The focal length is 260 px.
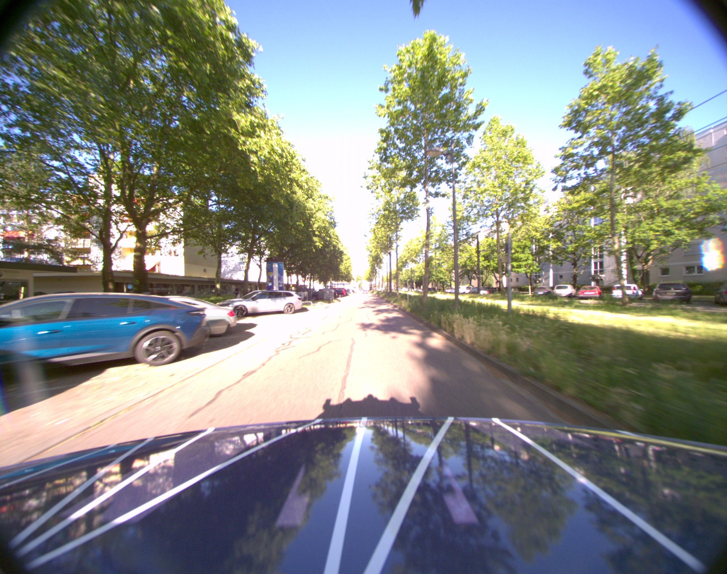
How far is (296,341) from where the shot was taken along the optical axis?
8.37 meters

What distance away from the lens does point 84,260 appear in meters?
41.3

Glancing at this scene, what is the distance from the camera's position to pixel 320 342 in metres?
8.00

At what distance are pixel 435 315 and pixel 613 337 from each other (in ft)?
16.5

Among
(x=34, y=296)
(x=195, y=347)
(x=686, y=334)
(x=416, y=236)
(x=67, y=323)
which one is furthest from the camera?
(x=416, y=236)

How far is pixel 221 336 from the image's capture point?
27.0 ft

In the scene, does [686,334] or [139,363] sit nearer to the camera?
[139,363]

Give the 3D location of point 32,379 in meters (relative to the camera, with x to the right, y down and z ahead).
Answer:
(-5.27, 1.42, 4.04)

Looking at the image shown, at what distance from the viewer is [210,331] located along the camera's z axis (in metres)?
8.03

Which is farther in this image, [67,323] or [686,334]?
[686,334]

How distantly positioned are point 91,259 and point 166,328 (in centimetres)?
5429

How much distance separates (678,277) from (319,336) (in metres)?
51.7

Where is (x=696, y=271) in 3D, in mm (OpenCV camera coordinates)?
(43263, -2436, 33332)

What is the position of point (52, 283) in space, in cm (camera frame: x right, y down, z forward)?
(-3349, -65, 2739)

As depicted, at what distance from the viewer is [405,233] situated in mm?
39540

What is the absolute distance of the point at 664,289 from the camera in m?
19.4

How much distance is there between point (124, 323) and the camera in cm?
490

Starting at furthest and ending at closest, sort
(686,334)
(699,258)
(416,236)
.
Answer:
(416,236)
(699,258)
(686,334)

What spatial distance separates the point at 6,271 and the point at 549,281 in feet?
254

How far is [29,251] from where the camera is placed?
34460mm

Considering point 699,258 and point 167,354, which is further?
point 699,258

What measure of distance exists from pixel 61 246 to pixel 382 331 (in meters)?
49.9

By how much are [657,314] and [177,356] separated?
56.4 feet
